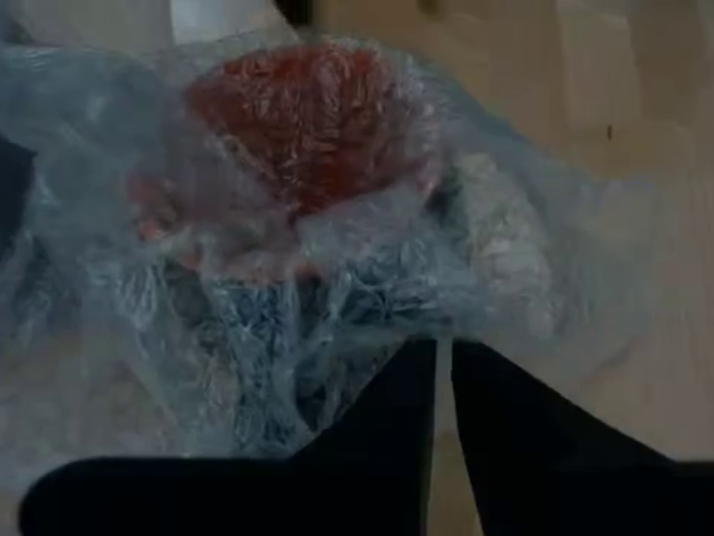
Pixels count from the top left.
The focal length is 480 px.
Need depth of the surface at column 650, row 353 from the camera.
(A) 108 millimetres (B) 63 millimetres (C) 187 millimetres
(C)
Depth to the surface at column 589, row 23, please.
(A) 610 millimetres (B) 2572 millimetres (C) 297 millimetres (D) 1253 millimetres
(C)
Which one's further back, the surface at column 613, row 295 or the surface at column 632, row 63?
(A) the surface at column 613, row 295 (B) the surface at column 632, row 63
(B)
